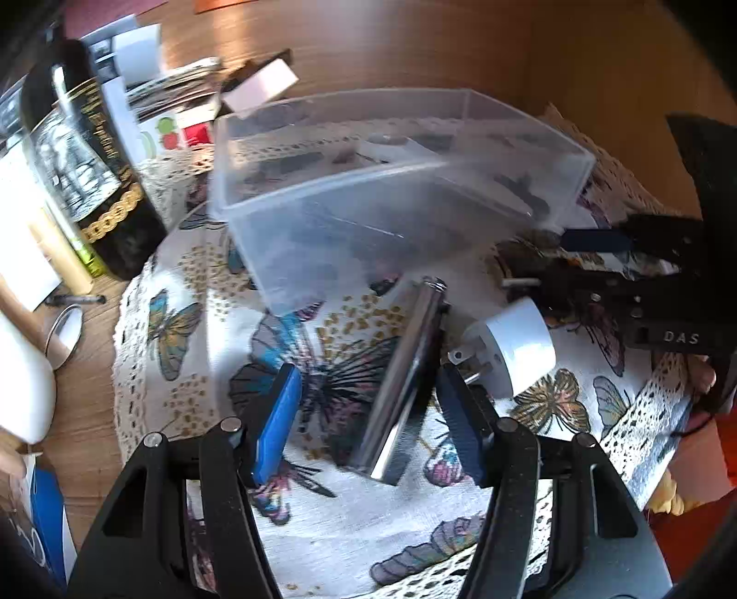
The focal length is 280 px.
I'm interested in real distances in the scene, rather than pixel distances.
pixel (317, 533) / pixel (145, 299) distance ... 17.8 cm
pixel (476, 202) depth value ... 14.0 cm
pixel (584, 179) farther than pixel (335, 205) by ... 6.1 cm
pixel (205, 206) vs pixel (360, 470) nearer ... pixel (360, 470)
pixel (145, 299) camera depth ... 15.2 cm
